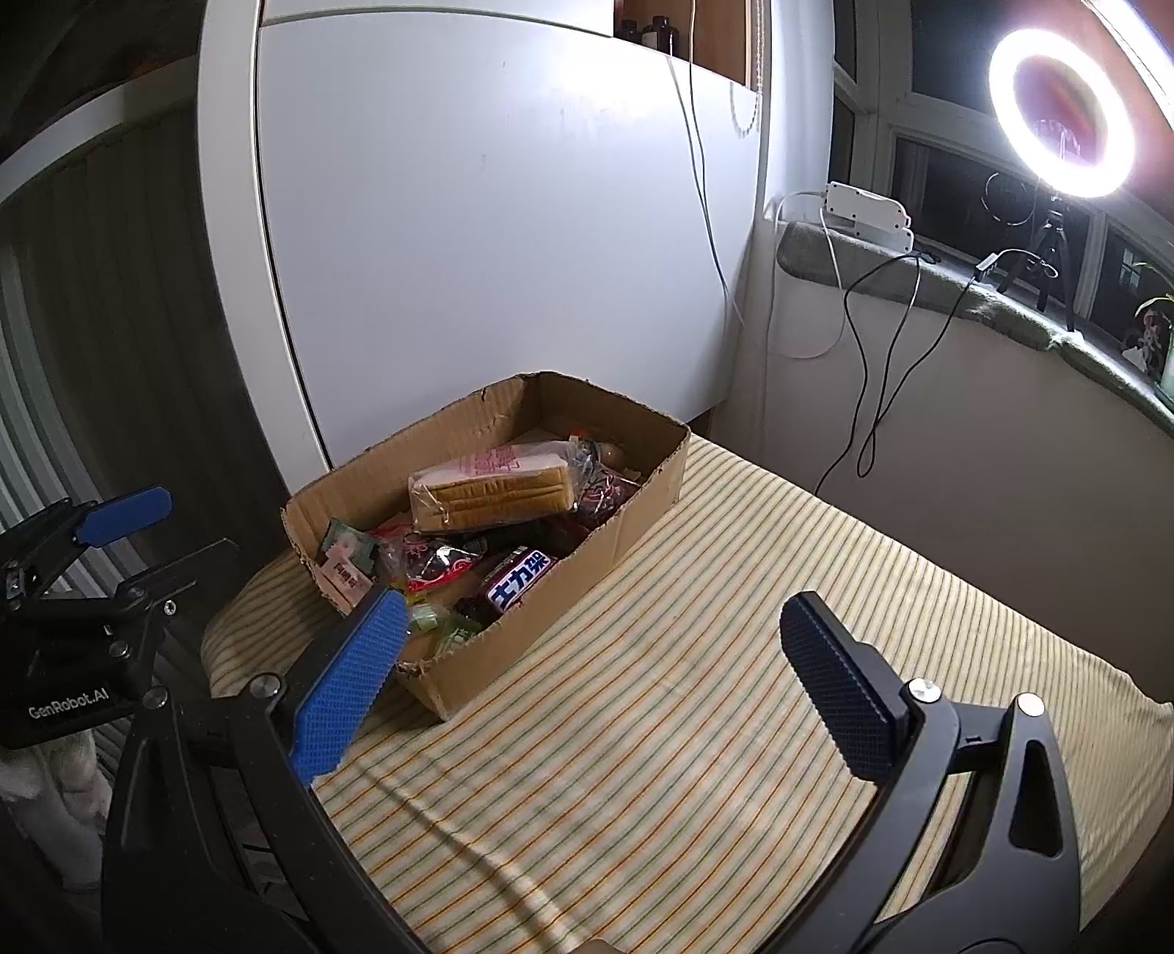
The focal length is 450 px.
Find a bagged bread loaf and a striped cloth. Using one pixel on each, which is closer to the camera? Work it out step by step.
Bagged bread loaf: at (515, 481), depth ≈ 27.0 cm
Striped cloth: at (650, 787), depth ≈ 18.3 cm
Comparison: 18.3 < 27.0
Closer: striped cloth
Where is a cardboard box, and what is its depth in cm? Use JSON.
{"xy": [365, 492], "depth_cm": 30.2}
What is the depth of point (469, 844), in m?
0.153
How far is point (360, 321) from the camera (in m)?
0.282
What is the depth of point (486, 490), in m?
0.267
